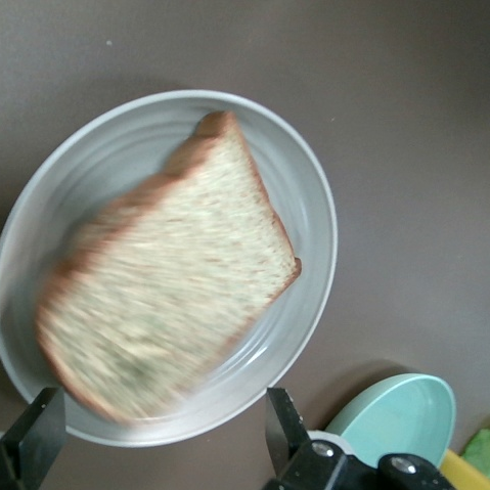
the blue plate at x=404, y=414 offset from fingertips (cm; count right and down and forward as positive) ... [23.5, 13.3, 23.8]
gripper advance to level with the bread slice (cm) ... 2.5
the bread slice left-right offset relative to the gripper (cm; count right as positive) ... 0.5
